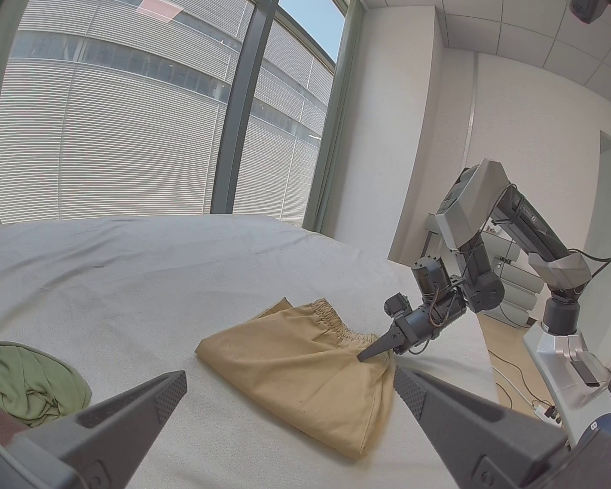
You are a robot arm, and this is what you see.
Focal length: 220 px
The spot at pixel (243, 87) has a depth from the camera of 50.5 inches.
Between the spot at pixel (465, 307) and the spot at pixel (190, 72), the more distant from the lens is the spot at pixel (190, 72).
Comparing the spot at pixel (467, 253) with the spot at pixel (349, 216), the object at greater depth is the spot at pixel (349, 216).
